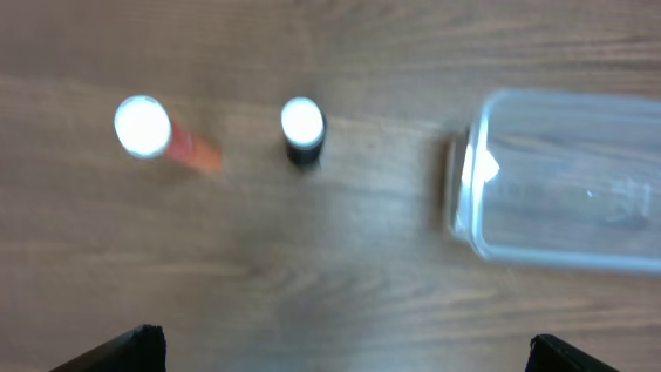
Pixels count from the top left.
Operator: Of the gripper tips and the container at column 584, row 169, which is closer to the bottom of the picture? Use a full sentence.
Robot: The gripper tips are nearer the bottom of the picture than the container at column 584, row 169.
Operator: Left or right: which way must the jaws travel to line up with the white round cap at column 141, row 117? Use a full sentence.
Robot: Horizontally, the white round cap at column 141, row 117 is offset from the gripper to the left.
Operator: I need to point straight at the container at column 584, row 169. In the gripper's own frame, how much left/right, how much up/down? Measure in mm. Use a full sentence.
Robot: The sideways and vertical offset from the gripper's axis to the container at column 584, row 169 is 248 mm to the right and 60 mm down.
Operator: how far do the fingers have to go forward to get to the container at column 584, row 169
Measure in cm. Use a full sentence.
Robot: Measured along the approach axis, the fingertips are short of the container at column 584, row 169 by 30.1 cm.
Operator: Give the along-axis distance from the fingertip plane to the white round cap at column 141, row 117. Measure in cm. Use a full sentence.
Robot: Along where the gripper points, the separation between its tips and the white round cap at column 141, row 117 is 17.5 cm.
